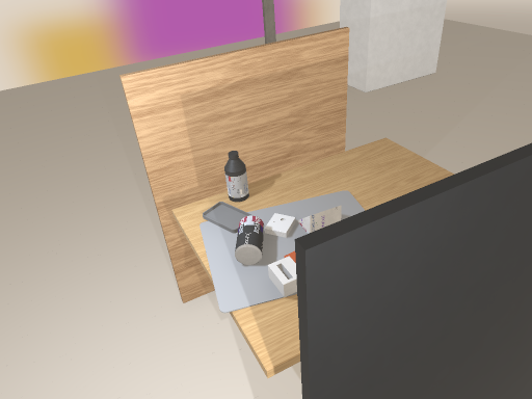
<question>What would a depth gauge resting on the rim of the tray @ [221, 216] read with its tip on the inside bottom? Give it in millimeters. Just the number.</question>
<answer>11</answer>
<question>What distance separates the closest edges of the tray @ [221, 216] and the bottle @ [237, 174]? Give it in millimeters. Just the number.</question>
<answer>32</answer>
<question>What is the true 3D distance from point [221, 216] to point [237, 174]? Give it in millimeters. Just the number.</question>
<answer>130</answer>
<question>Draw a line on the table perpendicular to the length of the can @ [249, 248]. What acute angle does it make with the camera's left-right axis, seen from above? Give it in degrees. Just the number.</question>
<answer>5</answer>
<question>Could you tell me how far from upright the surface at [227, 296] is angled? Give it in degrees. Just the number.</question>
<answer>90</answer>
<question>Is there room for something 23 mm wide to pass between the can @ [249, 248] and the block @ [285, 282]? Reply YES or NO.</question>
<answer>YES</answer>
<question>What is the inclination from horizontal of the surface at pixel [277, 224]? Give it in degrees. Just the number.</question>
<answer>1</answer>
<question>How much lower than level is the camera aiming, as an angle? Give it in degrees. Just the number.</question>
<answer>34</answer>
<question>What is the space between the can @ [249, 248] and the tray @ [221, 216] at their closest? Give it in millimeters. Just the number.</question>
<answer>21</answer>
